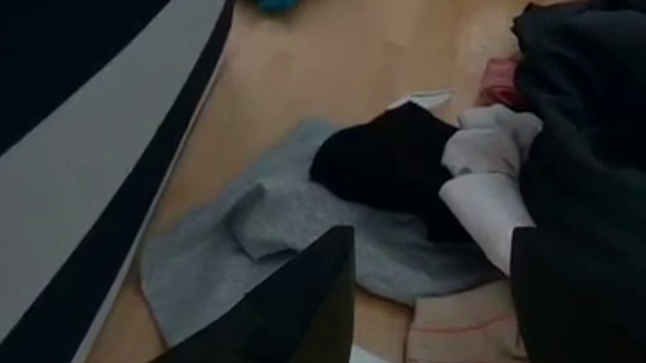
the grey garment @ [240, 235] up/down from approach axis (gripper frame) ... down by 0.086 metres
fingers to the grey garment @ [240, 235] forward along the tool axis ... 0.170 metres
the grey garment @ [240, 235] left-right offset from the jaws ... left by 0.088 metres
